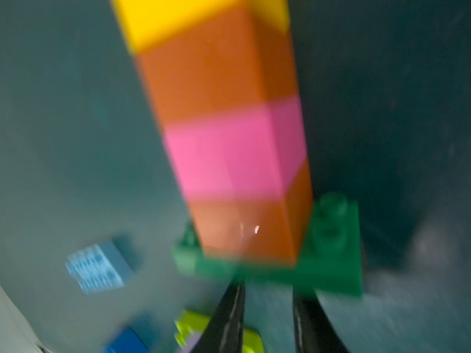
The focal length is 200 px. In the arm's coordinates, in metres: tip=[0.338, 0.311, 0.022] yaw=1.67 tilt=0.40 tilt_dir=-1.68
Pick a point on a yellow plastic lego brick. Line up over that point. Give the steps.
Yellow plastic lego brick: pixel (192, 322)
Where the gripper would land: (272, 270)
Offset right in the picture ≈ -0.059 m
Offset up in the picture ≈ -0.066 m
Picture right, in the arm's axes = (cos(yaw), sin(yaw)) = (cos(1.67), sin(1.67)) = (-0.099, 0.995)
Picture up, in the arm's axes = (-sin(yaw), cos(yaw)) = (-0.995, -0.099)
Move = offset right × picture right + offset up × picture up = -0.059 × (-0.099, 0.995) + (-0.066) × (-0.995, -0.099) = (0.072, -0.052) m
Goal = tip + move = (0.338, 0.311) + (0.072, -0.052) = (0.410, 0.259) m
Length of the move = √(0.072² + (-0.052)²) = 0.089 m
Lined up already (within 0.02 m)? 0.089 ≥ 0.02, so no
